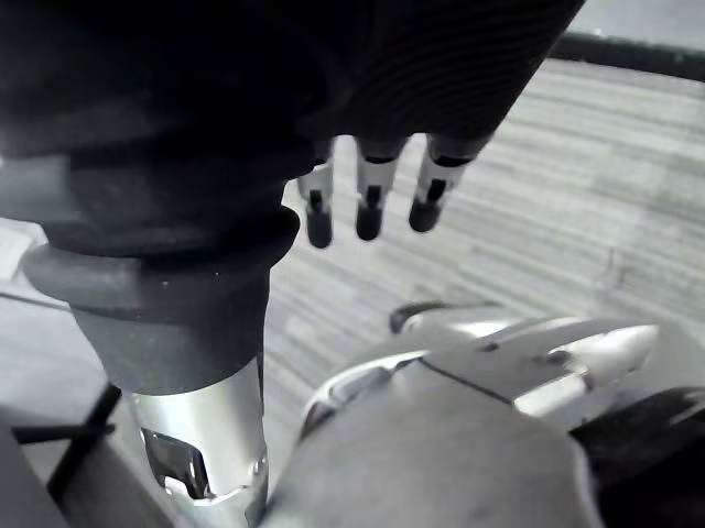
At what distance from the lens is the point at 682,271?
1.520ft

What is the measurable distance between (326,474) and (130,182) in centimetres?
11.3

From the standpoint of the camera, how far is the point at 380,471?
4.52 inches

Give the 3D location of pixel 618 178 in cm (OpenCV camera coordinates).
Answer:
(43.0, -15.1, 52.1)

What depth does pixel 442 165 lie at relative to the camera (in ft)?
0.421

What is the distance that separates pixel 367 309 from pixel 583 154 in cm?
44.4

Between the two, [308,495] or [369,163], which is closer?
[308,495]

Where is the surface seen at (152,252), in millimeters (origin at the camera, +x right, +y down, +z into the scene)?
(-30, -3, 52)

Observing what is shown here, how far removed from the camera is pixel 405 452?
122 millimetres

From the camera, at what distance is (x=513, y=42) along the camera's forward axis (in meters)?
0.063

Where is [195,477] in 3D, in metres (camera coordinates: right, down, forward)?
(-0.038, 0.052, 0.083)

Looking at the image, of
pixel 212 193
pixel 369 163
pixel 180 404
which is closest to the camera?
pixel 212 193

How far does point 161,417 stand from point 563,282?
1.907ft

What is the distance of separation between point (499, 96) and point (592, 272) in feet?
1.781

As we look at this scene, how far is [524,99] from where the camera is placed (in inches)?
23.80

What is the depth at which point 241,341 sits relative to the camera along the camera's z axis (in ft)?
0.236

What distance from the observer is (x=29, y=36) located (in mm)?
34

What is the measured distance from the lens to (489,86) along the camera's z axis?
75 mm

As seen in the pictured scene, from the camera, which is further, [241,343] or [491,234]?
[491,234]

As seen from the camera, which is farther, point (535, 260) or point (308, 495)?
point (535, 260)

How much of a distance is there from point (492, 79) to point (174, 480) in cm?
12.2

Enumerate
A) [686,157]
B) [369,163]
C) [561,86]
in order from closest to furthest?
[369,163]
[686,157]
[561,86]

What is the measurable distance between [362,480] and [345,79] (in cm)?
11.8
